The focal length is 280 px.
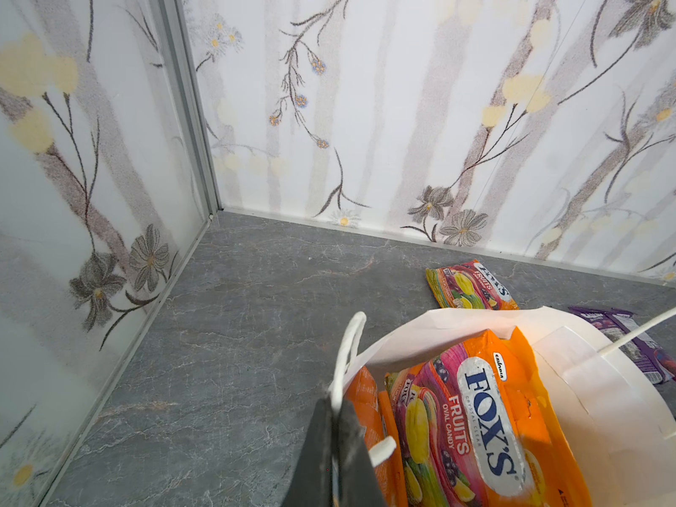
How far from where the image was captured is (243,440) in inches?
14.38

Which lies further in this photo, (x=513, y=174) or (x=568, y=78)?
(x=513, y=174)

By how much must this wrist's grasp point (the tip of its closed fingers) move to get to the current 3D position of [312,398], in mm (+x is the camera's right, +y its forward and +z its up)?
(-36, 314, -146)

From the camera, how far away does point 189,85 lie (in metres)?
0.47

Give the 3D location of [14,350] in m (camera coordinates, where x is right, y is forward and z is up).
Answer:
(-0.324, 0.279, -0.091)

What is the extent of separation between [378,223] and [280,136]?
0.914ft

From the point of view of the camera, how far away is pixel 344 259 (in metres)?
0.59

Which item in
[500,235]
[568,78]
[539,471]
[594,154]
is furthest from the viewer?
[500,235]

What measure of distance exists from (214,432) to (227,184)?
0.44 m

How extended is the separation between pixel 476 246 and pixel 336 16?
53.1 cm

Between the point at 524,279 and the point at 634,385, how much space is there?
1.497ft

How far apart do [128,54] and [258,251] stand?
33.4 cm

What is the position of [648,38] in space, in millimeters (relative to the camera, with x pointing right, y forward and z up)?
(457, 417, 297)

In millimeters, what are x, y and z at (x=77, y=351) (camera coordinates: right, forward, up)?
(-328, 352, -116)

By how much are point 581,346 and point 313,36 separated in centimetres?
49.7

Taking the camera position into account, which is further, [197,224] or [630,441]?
[197,224]

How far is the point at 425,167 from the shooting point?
0.57 meters

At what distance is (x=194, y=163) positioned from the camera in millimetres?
543

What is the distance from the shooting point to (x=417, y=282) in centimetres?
58.1

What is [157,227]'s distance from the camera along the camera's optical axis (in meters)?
0.47

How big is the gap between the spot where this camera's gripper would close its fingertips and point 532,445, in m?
0.21

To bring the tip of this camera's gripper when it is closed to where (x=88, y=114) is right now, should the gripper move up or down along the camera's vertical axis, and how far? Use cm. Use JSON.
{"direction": "up", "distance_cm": 19.9}

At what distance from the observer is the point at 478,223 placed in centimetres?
64.4

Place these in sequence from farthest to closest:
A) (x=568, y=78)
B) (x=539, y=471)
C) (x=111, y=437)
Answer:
1. (x=568, y=78)
2. (x=111, y=437)
3. (x=539, y=471)

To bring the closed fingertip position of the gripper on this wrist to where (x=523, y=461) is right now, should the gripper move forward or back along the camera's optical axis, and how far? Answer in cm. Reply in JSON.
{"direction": "forward", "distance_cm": 12.0}

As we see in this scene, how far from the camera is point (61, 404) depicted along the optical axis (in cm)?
34.0

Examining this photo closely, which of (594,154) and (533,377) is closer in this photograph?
(533,377)
